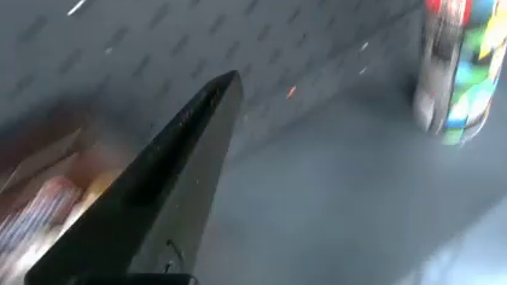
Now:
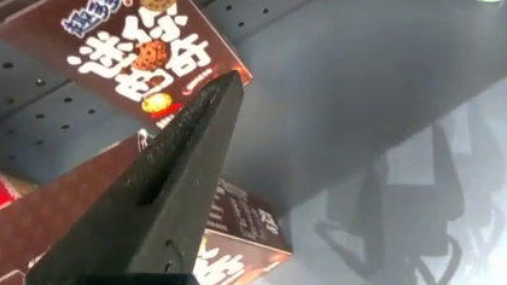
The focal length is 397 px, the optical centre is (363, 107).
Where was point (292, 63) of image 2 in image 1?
[253, 212]
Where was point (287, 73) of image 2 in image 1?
[248, 224]
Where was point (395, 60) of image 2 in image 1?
[362, 208]
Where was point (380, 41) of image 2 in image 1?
[346, 186]
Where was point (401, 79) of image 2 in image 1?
[369, 230]
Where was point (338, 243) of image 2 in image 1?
out of view
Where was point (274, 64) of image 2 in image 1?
[233, 214]
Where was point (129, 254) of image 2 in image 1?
on the gripper
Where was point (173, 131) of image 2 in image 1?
on the gripper
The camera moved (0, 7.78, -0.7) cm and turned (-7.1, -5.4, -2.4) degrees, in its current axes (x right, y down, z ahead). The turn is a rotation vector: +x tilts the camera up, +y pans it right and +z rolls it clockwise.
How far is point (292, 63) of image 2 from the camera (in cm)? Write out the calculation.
Same point in image 1: (253, 212)
Lens distortion: small
Without the rotation = (253, 212) rotated by (7.1, 5.4, 2.4) degrees = (291, 155)
Shift in y = 155 - 63 = 92 px
Pixels from centre = 155 - 107 = 48 px
Depth = (focal length × move down - pixels from centre × move ahead) / shift = (397 × 7.78 - 48 × (-0.7)) / 92 = (3088.66 - (-33.6)) / 92 = 3122.26 / 92 = 33.9 cm
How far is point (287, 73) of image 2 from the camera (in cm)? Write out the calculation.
Same point in image 1: (248, 224)
Lens distortion: small
Without the rotation = (248, 224) rotated by (7.1, 5.4, 2.4) degrees = (287, 166)
Shift in y = 166 - 73 = 93 px
Pixels from centre = 166 - 107 = 59 px
Depth = (focal length × move down - pixels from centre × move ahead) / shift = (397 × 7.78 - 59 × (-0.7)) / 93 = (3088.66 - (-41.3)) / 93 = 3129.96 / 93 = 33.7 cm
